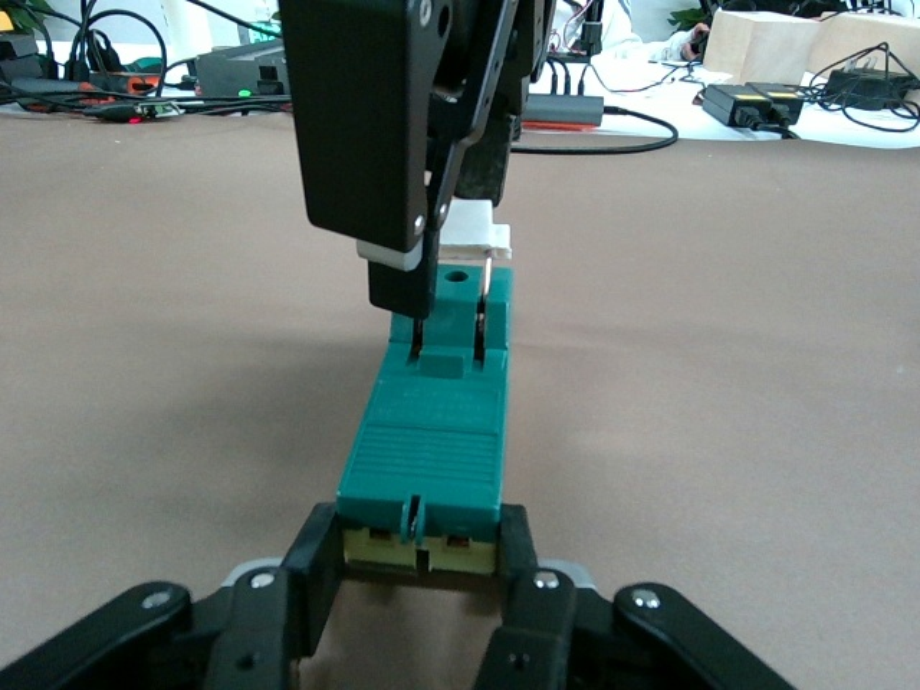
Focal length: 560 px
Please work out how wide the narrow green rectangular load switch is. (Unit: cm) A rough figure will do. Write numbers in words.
four centimetres
